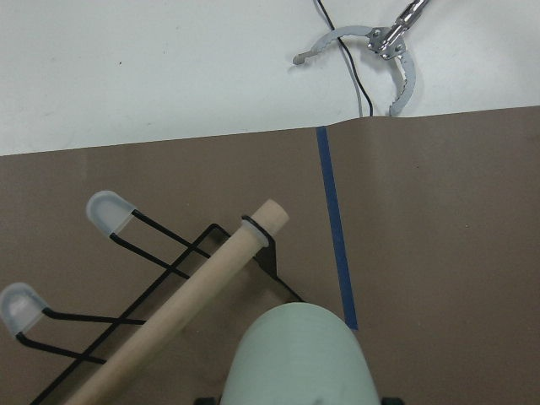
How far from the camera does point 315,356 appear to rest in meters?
0.137

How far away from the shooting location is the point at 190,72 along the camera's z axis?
1.776ft

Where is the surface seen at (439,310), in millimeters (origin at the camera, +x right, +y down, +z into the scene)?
(148, 93, 344)

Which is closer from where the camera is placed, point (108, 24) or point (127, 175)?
point (127, 175)

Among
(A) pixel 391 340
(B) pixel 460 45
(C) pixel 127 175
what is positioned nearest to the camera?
(A) pixel 391 340

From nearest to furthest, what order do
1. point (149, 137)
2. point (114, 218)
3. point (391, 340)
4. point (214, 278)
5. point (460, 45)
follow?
point (214, 278) → point (114, 218) → point (391, 340) → point (149, 137) → point (460, 45)

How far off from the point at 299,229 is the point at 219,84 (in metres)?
0.272

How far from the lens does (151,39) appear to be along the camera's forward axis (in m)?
0.557

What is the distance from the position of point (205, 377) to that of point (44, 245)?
0.189m

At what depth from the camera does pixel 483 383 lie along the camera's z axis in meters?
0.327

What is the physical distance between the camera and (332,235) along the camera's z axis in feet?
1.192

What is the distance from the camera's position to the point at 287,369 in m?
0.131

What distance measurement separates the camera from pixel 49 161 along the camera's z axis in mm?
382

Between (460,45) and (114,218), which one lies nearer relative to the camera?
(114,218)

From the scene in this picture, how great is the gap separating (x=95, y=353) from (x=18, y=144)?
322mm

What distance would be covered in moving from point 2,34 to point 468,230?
0.656 meters

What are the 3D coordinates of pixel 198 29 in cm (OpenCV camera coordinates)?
(-10.3, -25.1, 56.2)

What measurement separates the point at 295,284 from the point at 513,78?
44.6 centimetres

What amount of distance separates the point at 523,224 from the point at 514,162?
62 millimetres

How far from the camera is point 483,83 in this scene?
54.2cm

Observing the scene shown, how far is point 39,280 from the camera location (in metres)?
0.347

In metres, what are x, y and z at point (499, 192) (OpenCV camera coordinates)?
(0.220, -0.012, 0.376)

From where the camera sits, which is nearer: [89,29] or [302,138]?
[302,138]
